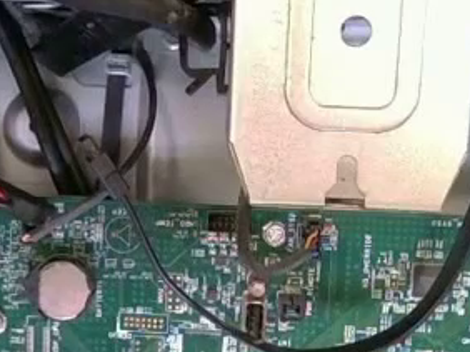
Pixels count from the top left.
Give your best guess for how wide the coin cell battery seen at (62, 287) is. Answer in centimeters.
2.2 cm
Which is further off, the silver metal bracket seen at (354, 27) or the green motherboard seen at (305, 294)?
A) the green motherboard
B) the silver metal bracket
A)
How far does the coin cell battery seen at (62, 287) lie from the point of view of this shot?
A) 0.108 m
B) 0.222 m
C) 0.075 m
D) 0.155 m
B)
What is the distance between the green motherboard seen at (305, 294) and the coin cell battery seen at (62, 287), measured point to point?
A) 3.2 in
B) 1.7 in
A)
